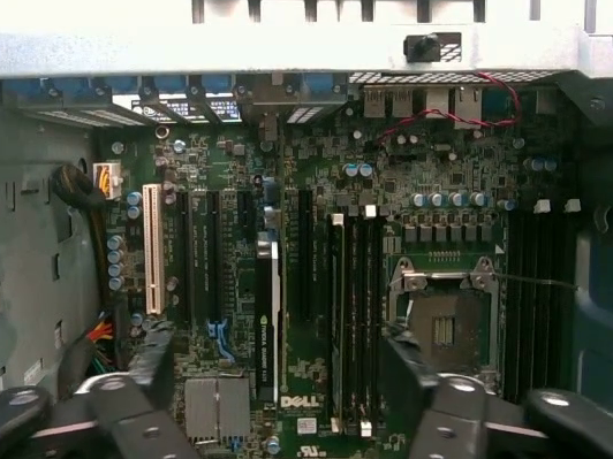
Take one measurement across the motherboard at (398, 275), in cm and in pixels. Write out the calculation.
Real size ≈ 30.9 cm
Endpoints: (111, 279), (563, 273)
Apparent size = √((563 − 111)² + (279 − 273)²) = 452 px
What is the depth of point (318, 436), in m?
0.320
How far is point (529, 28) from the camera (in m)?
0.153
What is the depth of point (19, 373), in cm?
21.0
